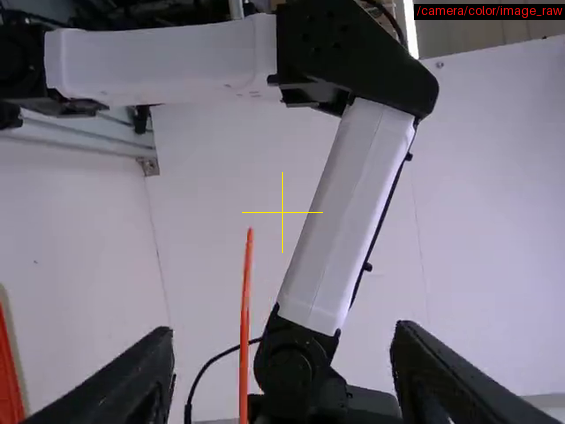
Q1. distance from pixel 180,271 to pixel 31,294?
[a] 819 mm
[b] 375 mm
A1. [b] 375 mm

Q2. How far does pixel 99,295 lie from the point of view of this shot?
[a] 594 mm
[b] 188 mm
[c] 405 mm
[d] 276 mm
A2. [a] 594 mm

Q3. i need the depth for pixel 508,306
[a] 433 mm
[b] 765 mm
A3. [b] 765 mm

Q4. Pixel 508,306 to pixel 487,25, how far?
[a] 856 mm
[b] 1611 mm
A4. [b] 1611 mm

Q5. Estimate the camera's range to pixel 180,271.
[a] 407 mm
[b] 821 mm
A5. [b] 821 mm

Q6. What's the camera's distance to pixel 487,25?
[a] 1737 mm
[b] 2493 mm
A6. [a] 1737 mm

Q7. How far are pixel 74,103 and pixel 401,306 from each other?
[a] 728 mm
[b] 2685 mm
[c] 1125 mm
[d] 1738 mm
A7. [a] 728 mm

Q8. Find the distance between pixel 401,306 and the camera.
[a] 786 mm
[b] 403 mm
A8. [a] 786 mm

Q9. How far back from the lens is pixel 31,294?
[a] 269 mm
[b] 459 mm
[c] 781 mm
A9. [b] 459 mm

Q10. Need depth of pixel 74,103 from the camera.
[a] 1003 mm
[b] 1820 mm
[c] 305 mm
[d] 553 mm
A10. [c] 305 mm

